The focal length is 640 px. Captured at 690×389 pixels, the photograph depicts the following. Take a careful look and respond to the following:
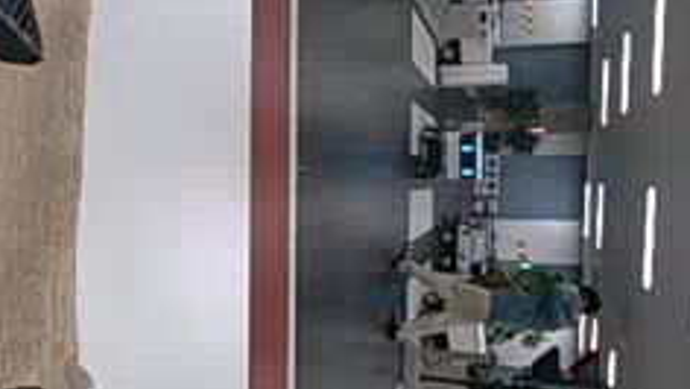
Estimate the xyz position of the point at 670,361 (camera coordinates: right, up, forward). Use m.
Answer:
(3.422, -1.766, 6.871)

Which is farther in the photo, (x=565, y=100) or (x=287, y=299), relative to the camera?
(x=565, y=100)

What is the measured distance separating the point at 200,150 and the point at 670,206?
25.002ft

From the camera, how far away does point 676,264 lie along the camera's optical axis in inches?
271.43

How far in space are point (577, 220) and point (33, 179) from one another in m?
12.167

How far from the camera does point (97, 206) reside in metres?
0.355

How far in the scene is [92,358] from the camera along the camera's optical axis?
0.348 metres

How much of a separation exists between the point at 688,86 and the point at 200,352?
729.2 centimetres

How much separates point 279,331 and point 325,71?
5.111 feet

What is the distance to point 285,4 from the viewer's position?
3058 mm

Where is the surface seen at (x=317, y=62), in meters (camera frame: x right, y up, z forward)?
(-0.163, 0.729, 3.568)

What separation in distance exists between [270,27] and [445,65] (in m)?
6.507

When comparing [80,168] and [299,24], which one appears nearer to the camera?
[80,168]

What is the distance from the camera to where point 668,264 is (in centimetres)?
725.7

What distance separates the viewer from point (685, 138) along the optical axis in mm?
6780

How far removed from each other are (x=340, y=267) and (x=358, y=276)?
504 millimetres

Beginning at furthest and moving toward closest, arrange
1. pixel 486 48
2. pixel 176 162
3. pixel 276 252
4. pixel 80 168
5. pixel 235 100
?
pixel 486 48, pixel 276 252, pixel 235 100, pixel 176 162, pixel 80 168

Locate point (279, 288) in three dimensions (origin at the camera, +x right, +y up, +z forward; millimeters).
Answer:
(-323, -454, 3043)

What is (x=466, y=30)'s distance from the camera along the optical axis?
849.2 cm

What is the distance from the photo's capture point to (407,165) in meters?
6.566

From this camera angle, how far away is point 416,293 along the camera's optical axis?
7.165m

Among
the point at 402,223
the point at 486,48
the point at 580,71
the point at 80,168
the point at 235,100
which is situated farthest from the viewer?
the point at 580,71

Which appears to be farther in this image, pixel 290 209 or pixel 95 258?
pixel 290 209
